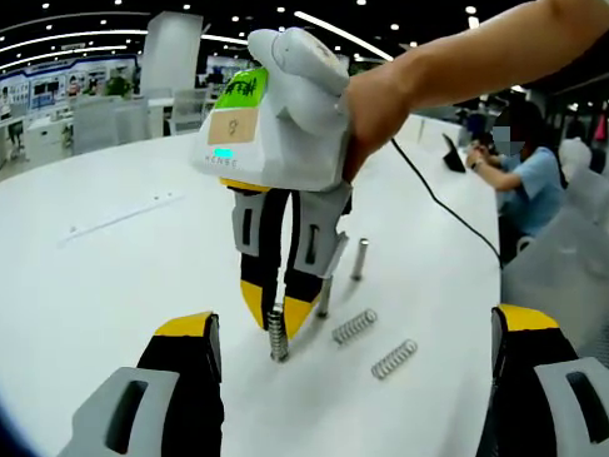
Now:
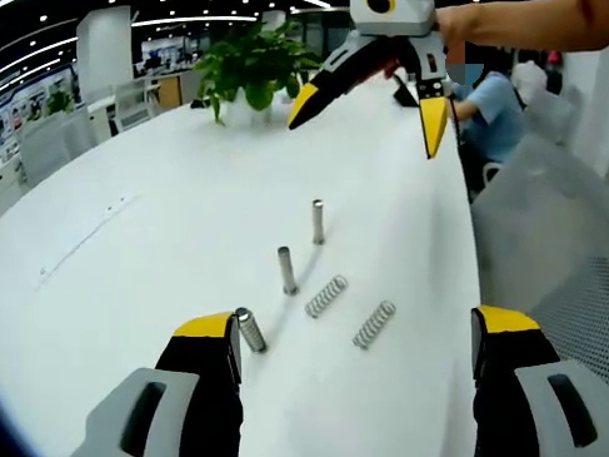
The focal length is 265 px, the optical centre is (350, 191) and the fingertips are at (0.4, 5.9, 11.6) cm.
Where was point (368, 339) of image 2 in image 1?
[387, 371]
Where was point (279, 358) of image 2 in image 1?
[299, 372]
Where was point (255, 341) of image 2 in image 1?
[279, 350]
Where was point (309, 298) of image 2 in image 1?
[338, 325]
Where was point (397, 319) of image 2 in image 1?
[416, 358]
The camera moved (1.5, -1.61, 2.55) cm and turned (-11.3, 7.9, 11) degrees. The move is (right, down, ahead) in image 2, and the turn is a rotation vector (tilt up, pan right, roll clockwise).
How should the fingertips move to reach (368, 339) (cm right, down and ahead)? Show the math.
Match in image 1: (387, 371)
Lens distortion: too large to triangulate
Depth ≈ 21.5 cm
Right of the camera ≈ 1.6 cm
Down from the camera ≈ 13.4 cm
From the fingertips = (right, down, depth) - fingertips = (1.6, 13.4, 21.5) - (0.4, 5.9, 11.6) = (1.2, 7.5, 9.9) cm
Between the fingers? no
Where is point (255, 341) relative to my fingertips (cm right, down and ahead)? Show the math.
Match in image 1: (279, 350)
Lens distortion: large, but it has little effect on this depth
Without the rotation = (279, 350) rotated by (11.3, -7.9, -11) degrees = (273, 303)
Parallax in y = 303 - 341 = -38 px
Pixels from centre = 303 - 191 = 112 px
Depth = (focal length * move down - pixels from centre * move ahead) / parallax = (265 * (-1.61) - 112 * 2.55) / (-38) = (-426.65 - 285.6) / (-38) = -712.25 / (-38) = 18.7 cm
Right of the camera ≈ -8.0 cm
Down from the camera ≈ 12.5 cm
From the fingertips = (right, down, depth) - fingertips = (-8.0, 12.5, 18.7) - (0.4, 5.9, 11.6) = (-8.4, 6.6, 7.1) cm
Between the fingers? no
